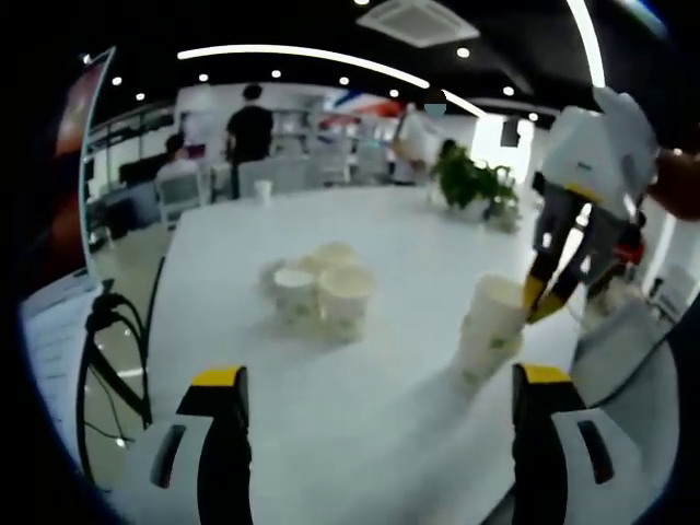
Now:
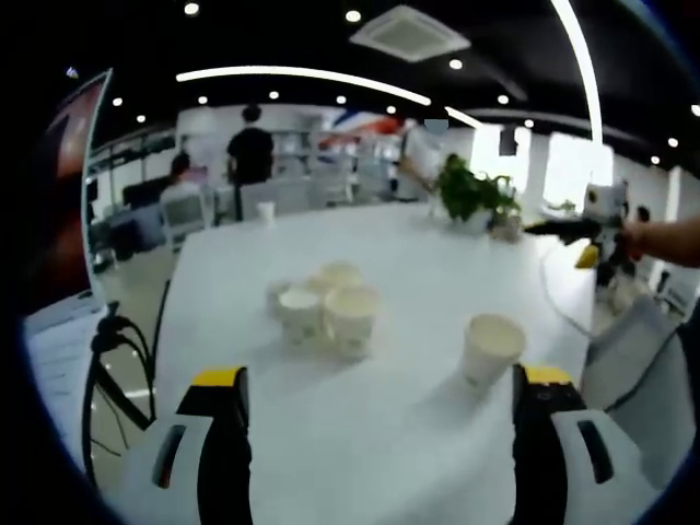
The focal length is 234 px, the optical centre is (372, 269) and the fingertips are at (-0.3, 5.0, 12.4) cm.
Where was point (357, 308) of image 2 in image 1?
[352, 288]
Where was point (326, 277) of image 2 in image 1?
[321, 257]
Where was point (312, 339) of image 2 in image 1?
[305, 319]
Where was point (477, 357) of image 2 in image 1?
[474, 351]
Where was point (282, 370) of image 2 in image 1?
[275, 349]
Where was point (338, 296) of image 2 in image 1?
[333, 277]
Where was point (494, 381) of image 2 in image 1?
[490, 376]
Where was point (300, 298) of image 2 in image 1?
[294, 277]
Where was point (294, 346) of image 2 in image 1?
[287, 325]
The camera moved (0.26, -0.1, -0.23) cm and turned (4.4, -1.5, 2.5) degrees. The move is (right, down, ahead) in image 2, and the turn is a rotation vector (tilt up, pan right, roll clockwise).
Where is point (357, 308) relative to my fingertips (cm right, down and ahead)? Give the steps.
Same point in image 1: (352, 288)
Lens distortion: small
With the camera's turn undone = (352, 288) rotated by (-4.4, 1.5, -2.5) degrees = (359, 307)
Parallax in x = 359 - 357 = 2 px, too small to triangulate
Depth: about 27.7 cm
Right of the camera = (x - centre x) * depth / focal length = (357 - 372) * 27.7 / 234 = -1.8 cm
Down from the camera = (y - centre y) * depth / focal length = (308 - 269) * 27.7 / 234 = 4.6 cm
From the fingertips = (right, down, depth) - fingertips = (-1.8, 4.6, 27.7) - (-0.3, 5.0, 12.4) = (-1.5, -0.4, 15.3) cm
Between the fingers? no
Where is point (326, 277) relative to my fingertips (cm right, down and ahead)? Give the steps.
Same point in image 1: (321, 257)
Lens distortion: small
With the camera's turn undone = (321, 257) rotated by (-4.4, 1.5, -2.5) degrees = (327, 277)
Parallax in x = 327 - 326 = 1 px, too small to triangulate
Depth: about 33.9 cm
Right of the camera = (x - centre x) * depth / focal length = (326 - 372) * 33.9 / 234 = -6.7 cm
Down from the camera = (y - centre y) * depth / focal length = (277 - 269) * 33.9 / 234 = 1.2 cm
From the fingertips = (right, down, depth) - fingertips = (-6.7, 1.2, 33.9) - (-0.3, 5.0, 12.4) = (-6.4, -3.8, 21.5) cm
Between the fingers? no
